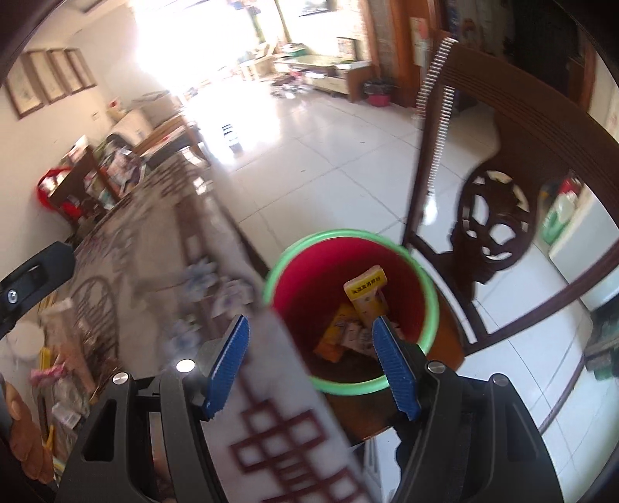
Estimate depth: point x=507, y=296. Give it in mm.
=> Estimated at 835 mm.
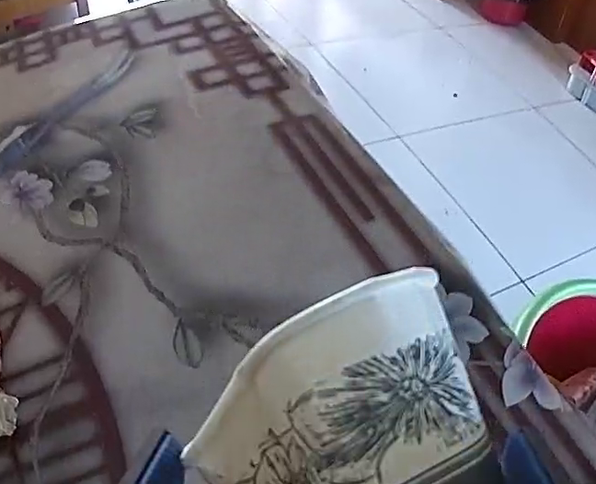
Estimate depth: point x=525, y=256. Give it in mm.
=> Estimated at 1389 mm.
